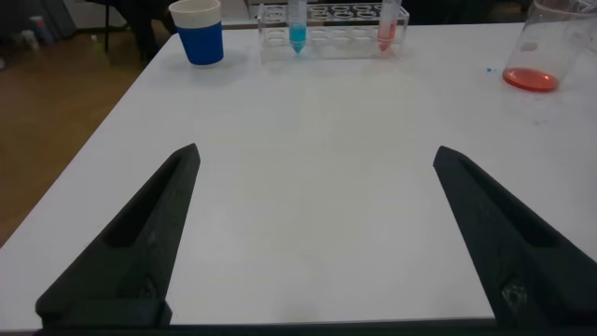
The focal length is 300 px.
What distance is point (393, 197) from the camera at, in millimeters? Format: JSON
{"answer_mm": 291}
Compute the depth of the blue tube at pixel (298, 25) in camera coordinates. Give it in millimeters. Format: JSON
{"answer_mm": 474}
Is point (89, 109) farther from the camera than the red tube at pixel (386, 23), or is it the other way around? Format: JSON
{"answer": "point (89, 109)"}
depth of point (20, 47)
Give it in millimeters. Format: JSON
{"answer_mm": 2503}
At what distance from the camera does point (341, 179) appear, in millimeters? Format: JSON
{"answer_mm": 309}
